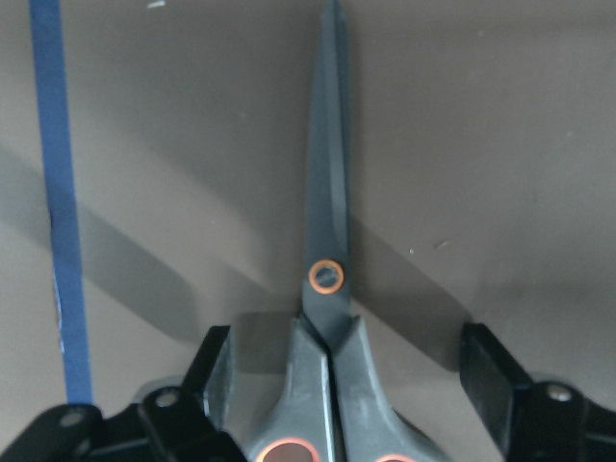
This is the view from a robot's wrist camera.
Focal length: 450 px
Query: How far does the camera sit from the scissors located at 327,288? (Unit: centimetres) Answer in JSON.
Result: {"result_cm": 13.8}
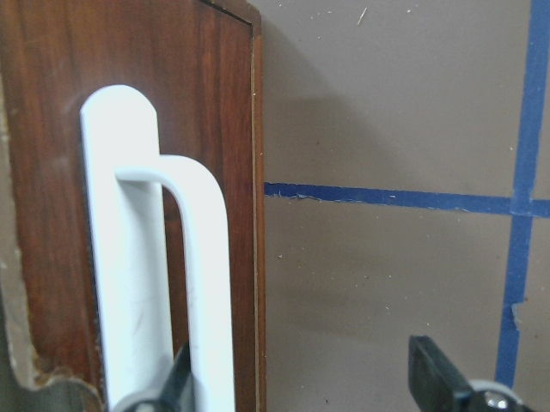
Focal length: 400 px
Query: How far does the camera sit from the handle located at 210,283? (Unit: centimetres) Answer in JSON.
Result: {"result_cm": 11.6}
